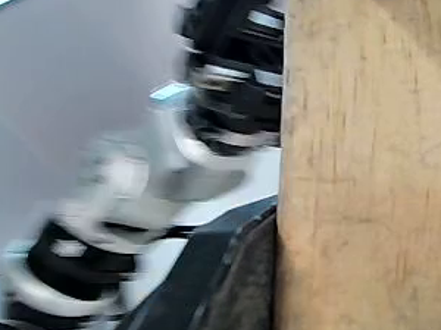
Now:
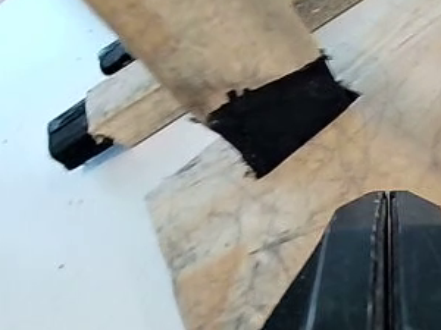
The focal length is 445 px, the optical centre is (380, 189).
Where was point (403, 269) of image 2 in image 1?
on the gripper
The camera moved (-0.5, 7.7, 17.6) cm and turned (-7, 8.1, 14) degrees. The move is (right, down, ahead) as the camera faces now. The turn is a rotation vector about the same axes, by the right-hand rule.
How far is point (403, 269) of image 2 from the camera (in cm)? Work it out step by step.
In image 1: it moves with the camera, so can't triangulate
Depth by eye ≈ 6.9 cm
